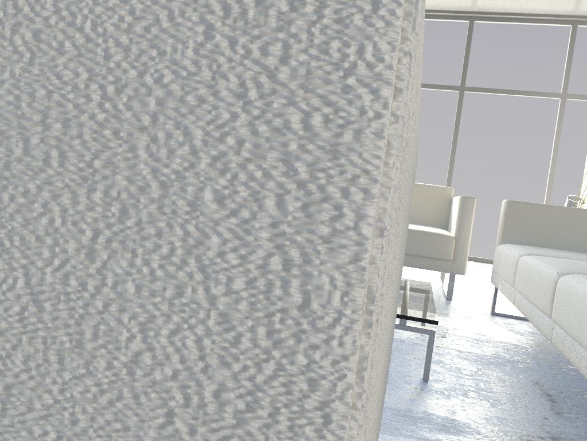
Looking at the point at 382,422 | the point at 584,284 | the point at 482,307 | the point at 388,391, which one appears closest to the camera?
the point at 382,422

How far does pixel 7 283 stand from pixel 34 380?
0.04m

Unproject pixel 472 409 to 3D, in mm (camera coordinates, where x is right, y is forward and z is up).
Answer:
(466, 1321, -489)

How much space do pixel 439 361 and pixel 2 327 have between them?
168 centimetres

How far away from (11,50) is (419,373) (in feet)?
5.07

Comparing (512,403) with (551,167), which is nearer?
(512,403)

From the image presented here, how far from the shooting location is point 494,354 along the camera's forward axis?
186cm

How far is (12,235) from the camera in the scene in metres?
0.18

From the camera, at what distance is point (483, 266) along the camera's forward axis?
489 cm

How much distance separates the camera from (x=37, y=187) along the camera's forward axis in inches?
7.1

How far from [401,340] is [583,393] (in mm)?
601

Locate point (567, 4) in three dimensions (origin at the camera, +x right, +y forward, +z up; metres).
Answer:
(2.52, 4.68, 1.98)

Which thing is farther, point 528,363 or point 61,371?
point 528,363

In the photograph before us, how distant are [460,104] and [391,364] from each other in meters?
4.20

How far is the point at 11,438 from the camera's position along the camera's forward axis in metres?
0.19

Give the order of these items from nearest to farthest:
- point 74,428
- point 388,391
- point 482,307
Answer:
1. point 74,428
2. point 388,391
3. point 482,307

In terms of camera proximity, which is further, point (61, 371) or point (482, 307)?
point (482, 307)

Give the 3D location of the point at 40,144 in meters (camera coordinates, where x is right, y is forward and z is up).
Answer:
(-0.09, 0.18, 0.03)

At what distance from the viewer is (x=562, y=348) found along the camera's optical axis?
4.48 feet

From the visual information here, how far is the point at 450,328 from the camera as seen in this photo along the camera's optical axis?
2.18 meters

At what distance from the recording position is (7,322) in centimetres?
19

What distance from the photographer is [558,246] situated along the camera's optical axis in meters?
2.51

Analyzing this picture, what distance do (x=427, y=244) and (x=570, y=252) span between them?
0.78m
